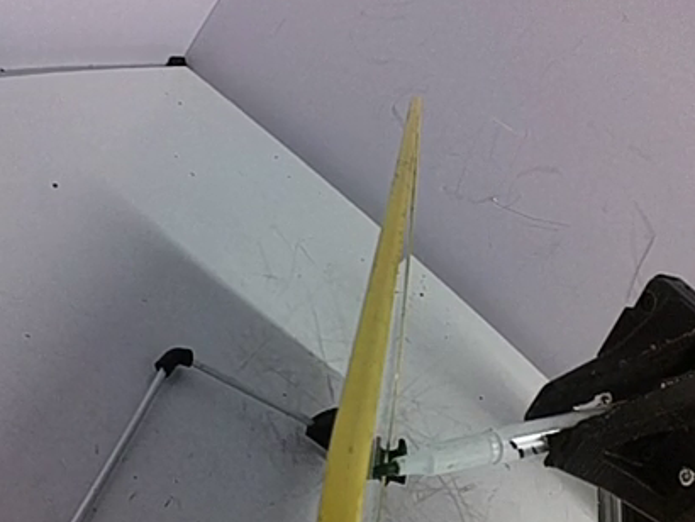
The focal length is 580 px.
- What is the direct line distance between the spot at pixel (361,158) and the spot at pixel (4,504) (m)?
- Close to 0.583 meters.
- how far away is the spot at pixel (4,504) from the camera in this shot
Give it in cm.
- It's roughly 20.8 centimeters from the lens.
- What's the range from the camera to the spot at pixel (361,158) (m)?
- The depth is 0.714 meters.
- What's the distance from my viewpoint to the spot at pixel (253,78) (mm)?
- Its depth is about 739 millimeters.
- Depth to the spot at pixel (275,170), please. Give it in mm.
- It's about 641 millimeters away.
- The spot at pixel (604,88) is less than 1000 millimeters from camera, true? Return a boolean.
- true
